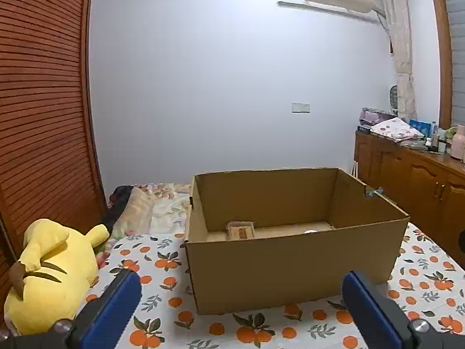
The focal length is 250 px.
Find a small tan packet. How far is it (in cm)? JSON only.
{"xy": [240, 230], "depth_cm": 48.7}
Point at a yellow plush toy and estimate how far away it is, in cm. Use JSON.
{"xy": [51, 272], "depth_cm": 44.6}
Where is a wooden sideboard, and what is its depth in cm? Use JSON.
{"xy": [429, 182], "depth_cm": 133.8}
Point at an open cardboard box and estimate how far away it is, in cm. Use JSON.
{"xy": [294, 256], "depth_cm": 29.1}
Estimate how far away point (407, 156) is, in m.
1.557
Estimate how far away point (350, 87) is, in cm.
208.6
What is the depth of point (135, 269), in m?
0.404
